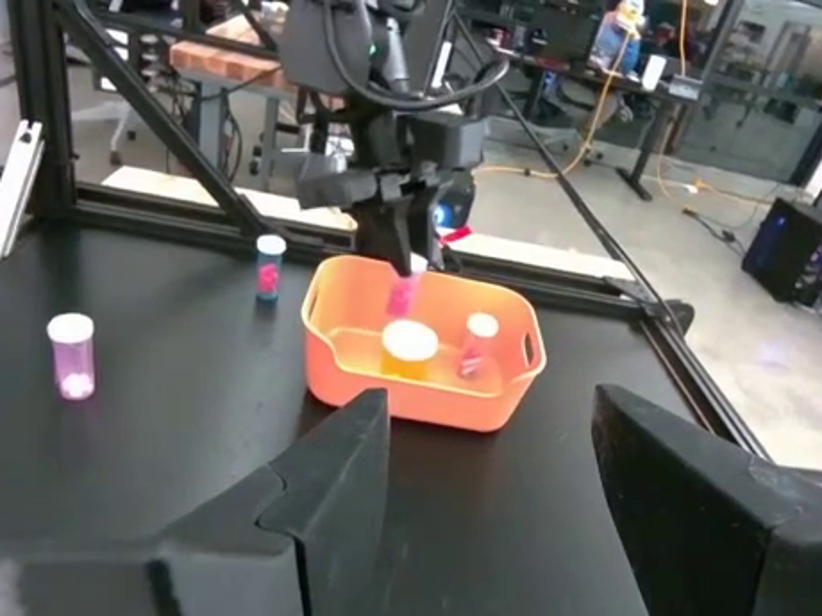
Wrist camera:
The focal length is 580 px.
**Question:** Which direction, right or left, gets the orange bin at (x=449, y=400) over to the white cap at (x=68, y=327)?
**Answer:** Left

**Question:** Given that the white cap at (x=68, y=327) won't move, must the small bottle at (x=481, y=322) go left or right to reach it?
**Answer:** Left

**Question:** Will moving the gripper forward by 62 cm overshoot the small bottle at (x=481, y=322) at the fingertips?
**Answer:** Yes

